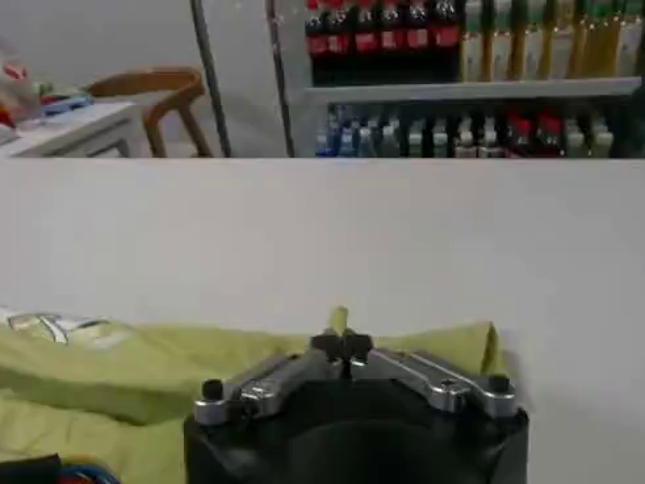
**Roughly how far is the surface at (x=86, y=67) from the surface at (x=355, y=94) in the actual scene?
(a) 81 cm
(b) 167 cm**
(b) 167 cm

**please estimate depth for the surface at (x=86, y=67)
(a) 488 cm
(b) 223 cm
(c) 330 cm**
(b) 223 cm

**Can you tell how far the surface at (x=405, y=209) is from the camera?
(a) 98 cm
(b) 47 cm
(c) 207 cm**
(b) 47 cm

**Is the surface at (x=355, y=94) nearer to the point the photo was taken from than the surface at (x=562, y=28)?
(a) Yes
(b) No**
(b) No

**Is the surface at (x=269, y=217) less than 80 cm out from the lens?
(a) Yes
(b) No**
(a) Yes

